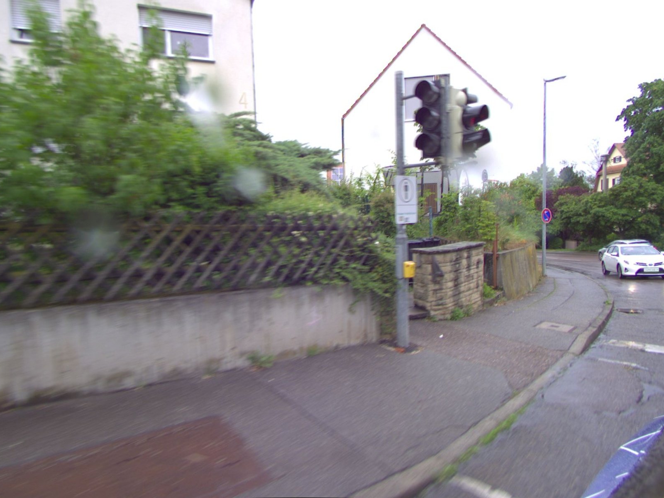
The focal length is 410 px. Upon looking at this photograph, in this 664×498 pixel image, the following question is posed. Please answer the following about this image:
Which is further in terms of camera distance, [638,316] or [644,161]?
[644,161]

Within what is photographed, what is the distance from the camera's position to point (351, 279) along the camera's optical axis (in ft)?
16.6

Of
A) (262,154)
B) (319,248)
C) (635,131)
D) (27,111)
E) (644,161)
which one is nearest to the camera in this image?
(27,111)

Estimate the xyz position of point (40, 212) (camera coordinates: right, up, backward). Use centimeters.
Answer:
(-232, 28, -312)

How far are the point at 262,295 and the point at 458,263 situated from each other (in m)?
4.51

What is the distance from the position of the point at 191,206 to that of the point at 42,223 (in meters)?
1.58

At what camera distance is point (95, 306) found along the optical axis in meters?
3.36

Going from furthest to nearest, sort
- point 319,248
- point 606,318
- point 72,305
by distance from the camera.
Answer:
point 606,318 > point 319,248 > point 72,305

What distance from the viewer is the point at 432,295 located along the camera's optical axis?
7288 millimetres

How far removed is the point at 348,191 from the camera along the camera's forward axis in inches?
550

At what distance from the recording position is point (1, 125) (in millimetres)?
2978

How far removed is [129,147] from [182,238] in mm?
1361

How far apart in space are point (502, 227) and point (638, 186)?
105ft

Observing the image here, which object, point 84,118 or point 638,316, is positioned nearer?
point 84,118

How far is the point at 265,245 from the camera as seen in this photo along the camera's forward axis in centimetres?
507

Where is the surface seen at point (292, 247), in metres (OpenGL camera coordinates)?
(-0.45, 0.02, -4.63)

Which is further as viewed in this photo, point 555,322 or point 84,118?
point 555,322

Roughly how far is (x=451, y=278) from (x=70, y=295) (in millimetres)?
5942

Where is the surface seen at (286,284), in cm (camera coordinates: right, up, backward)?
(-54, -40, -482)

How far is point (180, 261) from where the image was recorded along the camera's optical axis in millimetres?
4474

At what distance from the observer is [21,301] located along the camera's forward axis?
11.8 ft

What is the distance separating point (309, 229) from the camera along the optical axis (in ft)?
15.9

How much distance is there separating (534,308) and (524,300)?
63.2 inches
